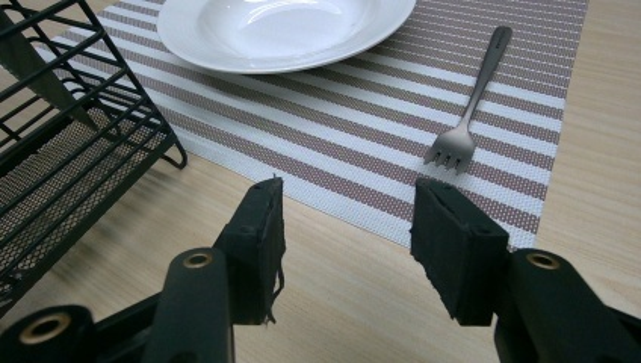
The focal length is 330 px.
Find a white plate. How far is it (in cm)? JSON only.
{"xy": [232, 35], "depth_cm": 29.1}
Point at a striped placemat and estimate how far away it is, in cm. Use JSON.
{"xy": [333, 126], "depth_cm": 22.3}
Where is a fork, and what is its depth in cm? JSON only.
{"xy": [451, 153], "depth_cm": 19.6}
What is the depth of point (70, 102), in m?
0.189
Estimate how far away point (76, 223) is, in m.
0.158
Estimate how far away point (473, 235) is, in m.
0.068
